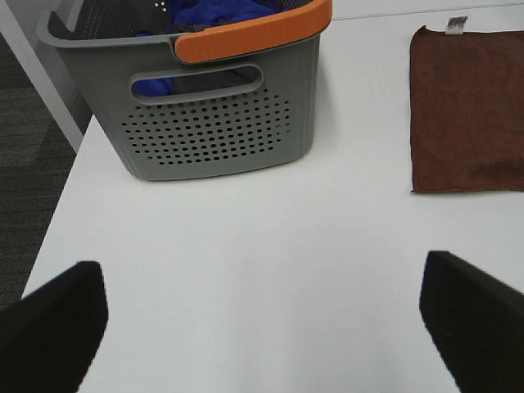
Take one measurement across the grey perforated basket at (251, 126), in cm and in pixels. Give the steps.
Actual size ≈ 22.5 cm
Edge pixels: (80, 90), (314, 90)
Size in the image = 314 − 80 = 234 px
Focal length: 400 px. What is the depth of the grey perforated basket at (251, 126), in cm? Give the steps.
Depth = focal length × actual size ÷ size in the image = 400 × 22.5 ÷ 234 = 38.5 cm
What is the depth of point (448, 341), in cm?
10.8
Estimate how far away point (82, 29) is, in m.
0.446
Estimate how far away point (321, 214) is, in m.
0.433
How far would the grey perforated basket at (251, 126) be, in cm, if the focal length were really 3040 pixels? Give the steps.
Depth = focal length × actual size ÷ size in the image = 3040 × 22.5 ÷ 234 = 292.3 cm
